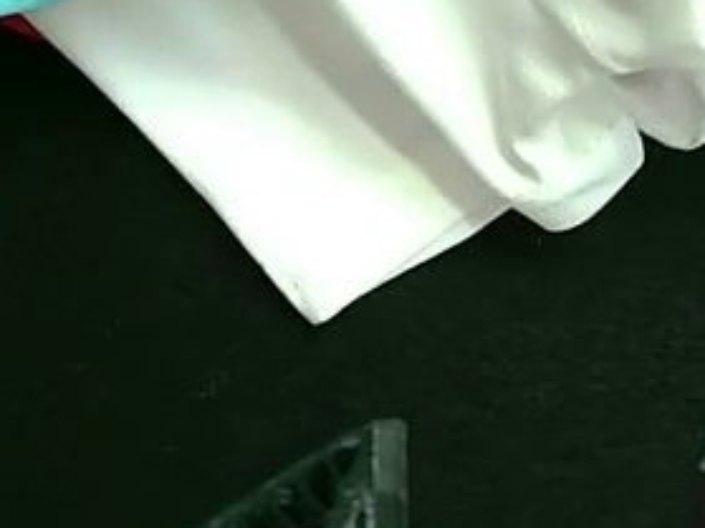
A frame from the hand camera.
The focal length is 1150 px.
Q1. From this vantage point, how far off is the spot at pixel x=157, y=193, in cm? Say it as you would aloud.
A1. twenty-five centimetres

Q2. Say the depth of the spot at pixel x=334, y=130. I need it in cm. Say it as you would aloud.
A2. twenty-three centimetres

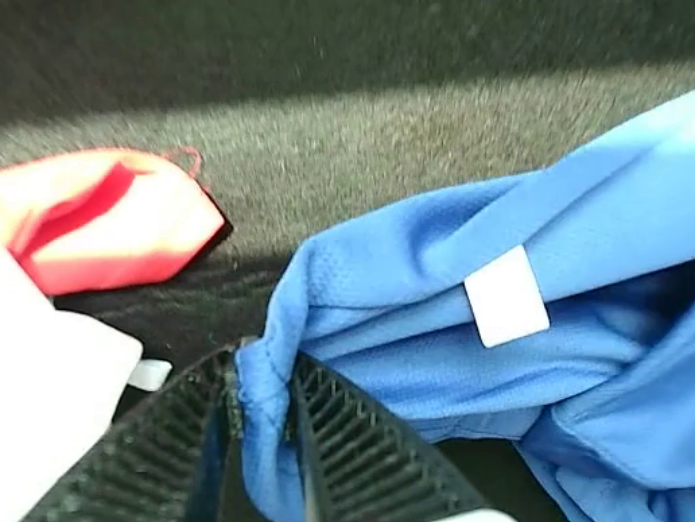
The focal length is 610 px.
Q3. From this vantage point, how far off is the spot at pixel x=140, y=235, in cm? Say it as you would aloud.
A3. twenty centimetres

Q4. Say the depth of the spot at pixel x=241, y=509. I need it in cm. Say it as you would aloud.
A4. twenty-five centimetres

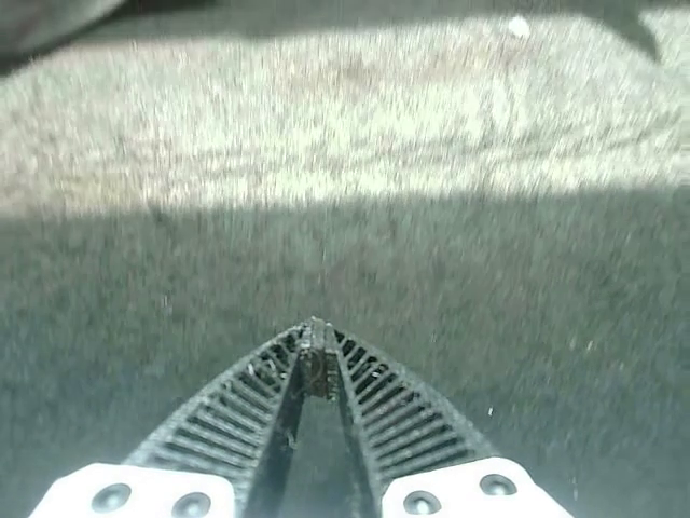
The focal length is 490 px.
Q5. From this vantage point, how far off is the spot at pixel x=102, y=101, in cm? Say it as you would aloud.
A5. twenty-one centimetres

Q6. Say the depth of the spot at pixel x=386, y=273. I need it in cm. Say it as you would aloud.
A6. eighteen centimetres

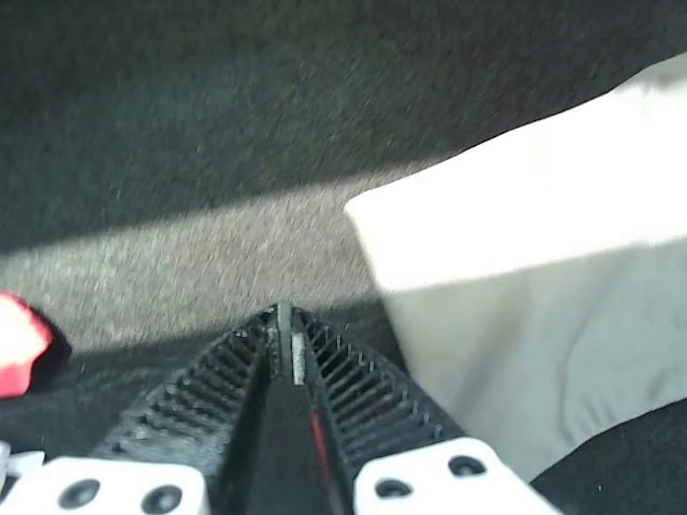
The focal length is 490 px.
Q7. From this vantage point, how far off is the spot at pixel x=201, y=311, in cm? Say it as you would aloud.
A7. twenty-three centimetres

Q8. Say the depth of the spot at pixel x=400, y=131. I need it in cm. Say it as you would aloud.
A8. twenty-two centimetres

